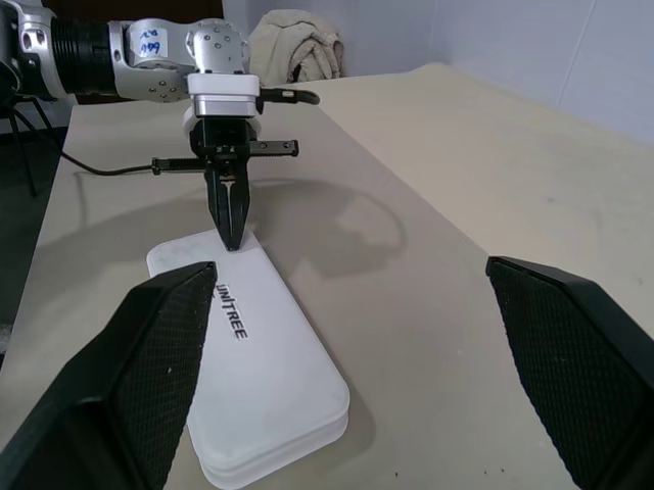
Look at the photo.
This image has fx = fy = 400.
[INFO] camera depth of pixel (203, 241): 33.9 centimetres.
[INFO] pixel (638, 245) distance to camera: 37.8 centimetres.
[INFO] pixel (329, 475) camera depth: 21.4 centimetres.
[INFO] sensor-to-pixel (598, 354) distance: 6.5 centimetres.
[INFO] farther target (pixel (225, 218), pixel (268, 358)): Pixel (225, 218).
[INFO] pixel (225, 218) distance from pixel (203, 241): 3.1 centimetres.
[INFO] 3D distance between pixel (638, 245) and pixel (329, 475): 35.7 centimetres.
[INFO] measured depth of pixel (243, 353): 26.0 centimetres.
